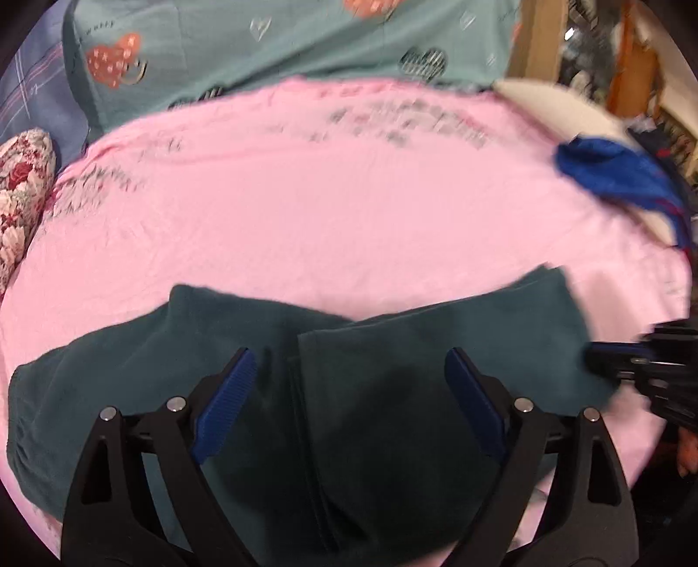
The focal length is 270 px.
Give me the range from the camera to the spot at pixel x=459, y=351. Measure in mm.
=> 101 mm
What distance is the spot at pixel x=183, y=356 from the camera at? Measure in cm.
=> 13.1 cm
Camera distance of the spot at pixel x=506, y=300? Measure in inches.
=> 5.8 in
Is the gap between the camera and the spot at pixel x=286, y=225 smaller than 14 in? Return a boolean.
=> true
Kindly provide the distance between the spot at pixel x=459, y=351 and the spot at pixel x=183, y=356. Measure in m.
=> 0.146 m
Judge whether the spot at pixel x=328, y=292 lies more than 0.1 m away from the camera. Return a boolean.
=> true
